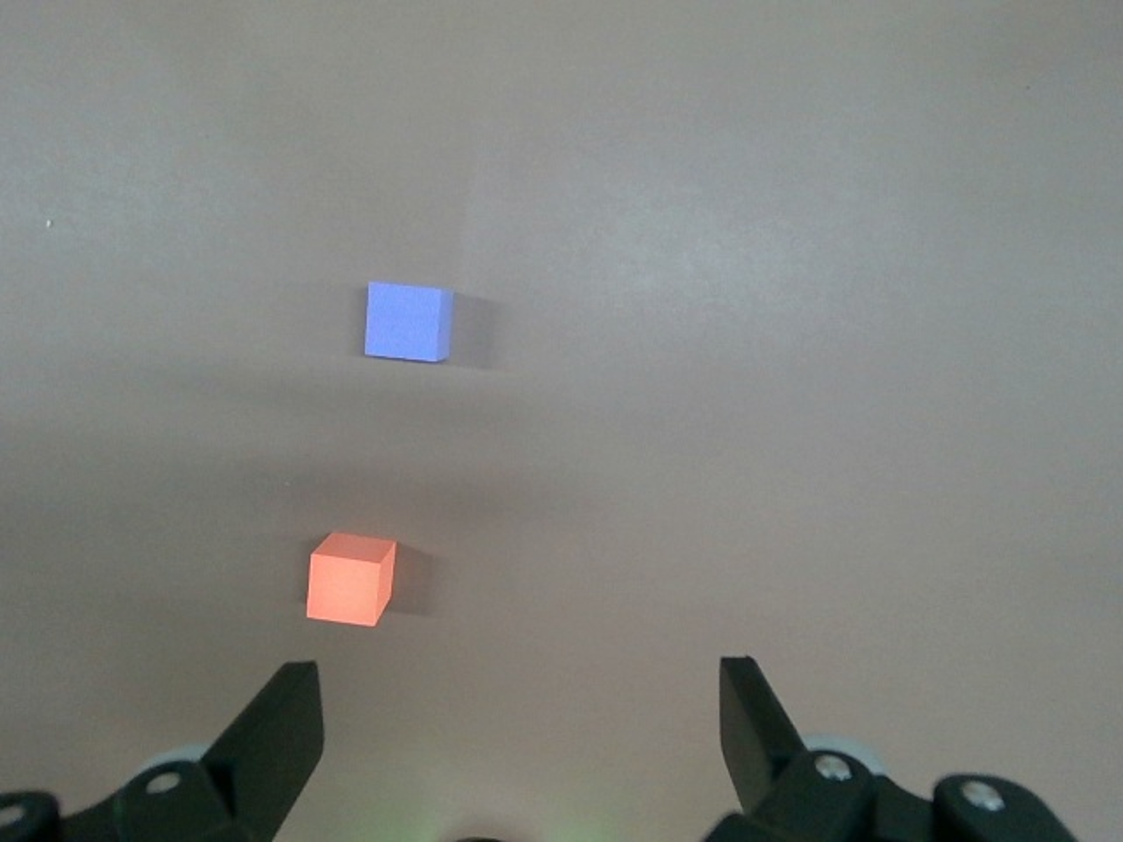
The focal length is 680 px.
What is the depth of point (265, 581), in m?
0.662
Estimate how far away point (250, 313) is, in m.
0.618
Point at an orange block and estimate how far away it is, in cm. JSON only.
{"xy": [353, 565], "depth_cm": 60.0}
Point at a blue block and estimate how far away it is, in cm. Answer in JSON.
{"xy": [407, 316], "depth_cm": 56.0}
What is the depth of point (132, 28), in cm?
57.7
